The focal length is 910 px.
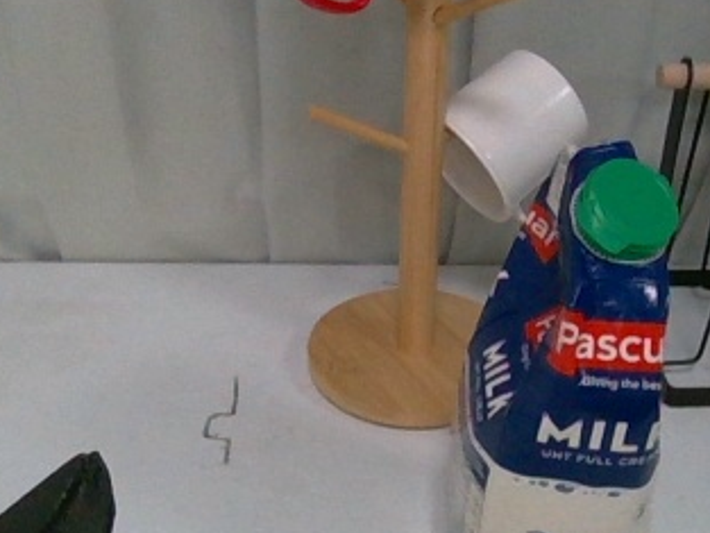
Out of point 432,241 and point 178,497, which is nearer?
point 178,497

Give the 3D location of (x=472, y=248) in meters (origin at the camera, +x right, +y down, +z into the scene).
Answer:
(0.083, -0.013, 0.631)

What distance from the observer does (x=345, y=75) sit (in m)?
0.536

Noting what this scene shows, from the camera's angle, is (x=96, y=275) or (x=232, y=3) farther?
(x=96, y=275)

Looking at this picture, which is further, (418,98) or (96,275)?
(96,275)

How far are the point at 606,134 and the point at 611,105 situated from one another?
21 millimetres

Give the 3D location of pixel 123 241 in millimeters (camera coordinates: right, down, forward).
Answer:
(-158, -17, 628)

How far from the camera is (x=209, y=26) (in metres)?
0.526

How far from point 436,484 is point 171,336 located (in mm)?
203

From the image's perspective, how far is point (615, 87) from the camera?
54.5 centimetres

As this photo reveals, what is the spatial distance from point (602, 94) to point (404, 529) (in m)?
0.287

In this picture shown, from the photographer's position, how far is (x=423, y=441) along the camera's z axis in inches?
19.01

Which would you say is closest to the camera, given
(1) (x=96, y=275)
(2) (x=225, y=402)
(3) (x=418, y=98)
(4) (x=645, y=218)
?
(4) (x=645, y=218)

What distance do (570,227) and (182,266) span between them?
41.1 cm

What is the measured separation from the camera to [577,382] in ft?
0.931

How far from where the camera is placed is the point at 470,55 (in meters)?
0.532

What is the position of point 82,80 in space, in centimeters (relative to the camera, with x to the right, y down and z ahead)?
(-16.0, -11.0, 54.0)

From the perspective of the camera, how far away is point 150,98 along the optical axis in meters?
0.551

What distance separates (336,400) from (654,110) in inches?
10.46

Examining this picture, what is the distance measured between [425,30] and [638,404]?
21.7 centimetres

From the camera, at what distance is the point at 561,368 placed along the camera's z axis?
284 millimetres

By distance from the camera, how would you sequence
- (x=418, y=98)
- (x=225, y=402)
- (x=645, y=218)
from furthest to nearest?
(x=225, y=402) → (x=418, y=98) → (x=645, y=218)

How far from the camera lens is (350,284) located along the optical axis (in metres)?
0.621
